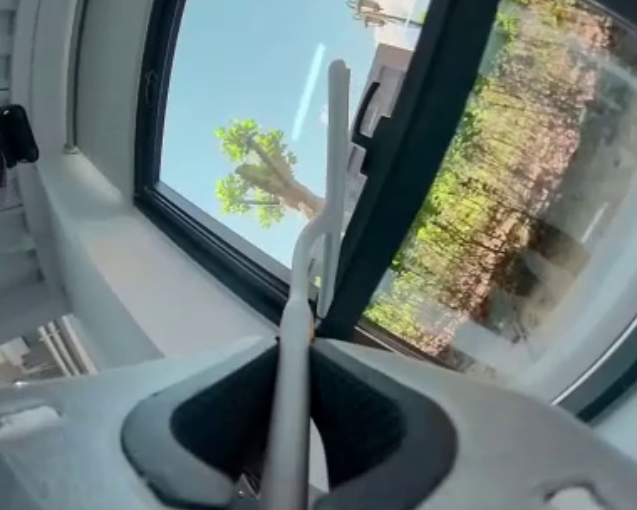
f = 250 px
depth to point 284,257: 0.654 m
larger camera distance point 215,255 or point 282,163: Point 215,255
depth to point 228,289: 0.640 m
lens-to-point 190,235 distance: 0.678 m
